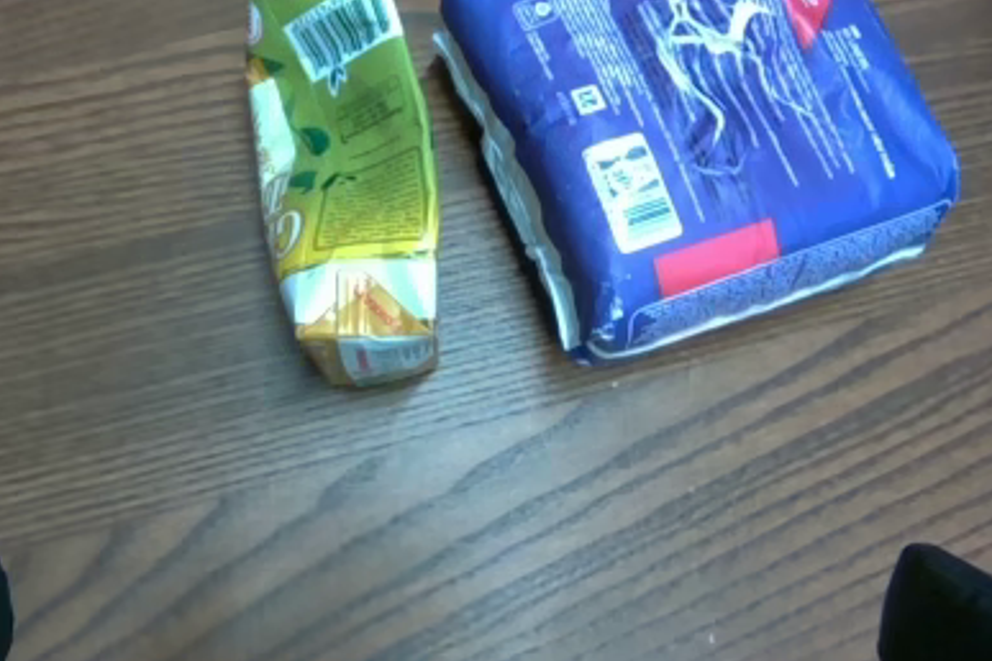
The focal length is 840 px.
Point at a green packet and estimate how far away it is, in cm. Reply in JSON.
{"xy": [339, 114], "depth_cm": 24.0}
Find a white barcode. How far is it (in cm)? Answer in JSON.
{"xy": [624, 170], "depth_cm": 23.6}
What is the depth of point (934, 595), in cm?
7.9
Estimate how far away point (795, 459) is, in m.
0.272
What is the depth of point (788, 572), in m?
0.262
